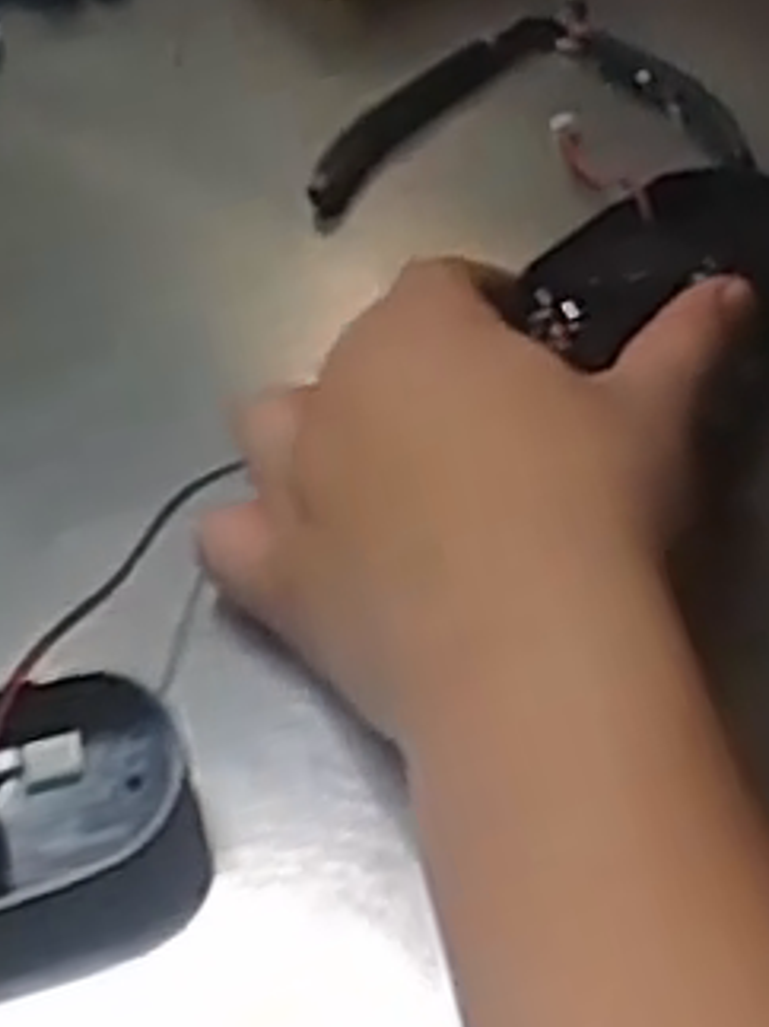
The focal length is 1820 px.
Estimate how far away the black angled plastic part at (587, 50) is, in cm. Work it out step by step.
Edge pixels: (307, 186), (735, 116)
Actual size ≈ 13.8 cm
Apparent size = sqrt((735 - 307)^2 + (186 - 116)^2) = 434 px
Distance = focal length * actual size / apparent size = 1820 * 13.8 / 434 = 57.9 cm
